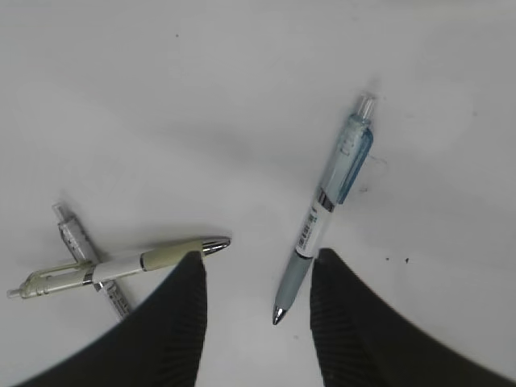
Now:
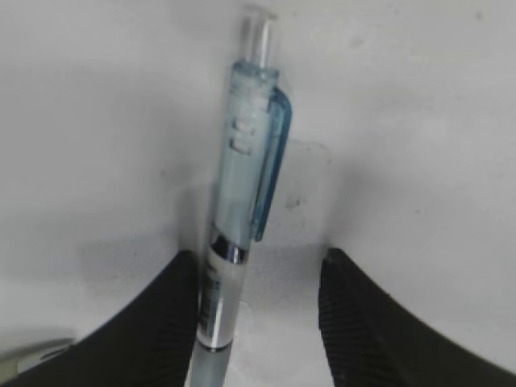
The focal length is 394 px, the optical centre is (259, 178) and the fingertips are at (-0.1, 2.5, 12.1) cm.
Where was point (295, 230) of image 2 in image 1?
[360, 203]
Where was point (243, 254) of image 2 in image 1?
[332, 207]
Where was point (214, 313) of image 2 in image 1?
[309, 235]
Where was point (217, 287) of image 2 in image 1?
[315, 221]
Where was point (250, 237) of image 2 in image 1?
[337, 200]
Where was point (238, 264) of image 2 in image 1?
[328, 211]
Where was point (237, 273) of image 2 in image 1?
[327, 216]
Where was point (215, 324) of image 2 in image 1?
[308, 242]
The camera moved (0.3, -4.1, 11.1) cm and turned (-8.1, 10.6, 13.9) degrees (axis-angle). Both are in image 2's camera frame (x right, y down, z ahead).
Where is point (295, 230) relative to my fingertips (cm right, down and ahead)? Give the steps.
Match in image 1: (360, 203)
Lens distortion: small
With the camera's turn undone = (360, 203) rotated by (8.1, -10.6, -13.9) degrees = (282, 132)
Disparity in y = 132 − 230 = -98 px
Pixels from centre = 132 − 178 = -46 px
Depth = (focal length × move down − pixels from centre × move ahead) ÷ disparity = (394 × (-4.1) − (-46) × 11.1) ÷ (-98) = (-1615.4 − (-510.6)) ÷ (-98) = -1104.8 ÷ (-98) = 11.3 cm
Right of the camera = (x − centre x) × depth ÷ focal length = (295 − 259) × 11.3 ÷ 394 = 1.0 cm
Down from the camera = (y − centre y) × depth ÷ focal length = (230 − 178) × 11.3 ÷ 394 = 1.5 cm
From the fingertips = (right, down, depth) − fingertips = (1.0, 1.5, 11.3) − (-0.1, 2.5, 12.1) = (1.1, -1.0, -0.8) cm
Is that point where the fingertips would close? maybe
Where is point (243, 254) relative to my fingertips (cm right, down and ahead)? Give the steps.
Match in image 1: (332, 207)
Lens distortion: small
With the camera's turn undone = (332, 207) rotated by (8.1, -10.6, -13.9) degrees = (257, 142)
Disparity in y = 142 − 254 = -112 px
Pixels from centre = 142 − 178 = -36 px
Depth = (focal length × move down − pixels from centre × move ahead) ÷ disparity = (394 × (-4.1) − (-36) × 11.1) ÷ (-112) = (-1615.4 − (-399.6)) ÷ (-112) = -1215.8 ÷ (-112) = 10.9 cm
Right of the camera = (x − centre x) × depth ÷ focal length = (243 − 259) × 10.9 ÷ 394 = -0.4 cm
Down from the camera = (y − centre y) × depth ÷ focal length = (254 − 178) × 10.9 ÷ 394 = 2.1 cm
From the fingertips = (right, down, depth) − fingertips = (-0.4, 2.1, 10.9) − (-0.1, 2.5, 12.1) = (-0.3, -0.4, -1.2) cm
Is that point where the fingertips would close? yes
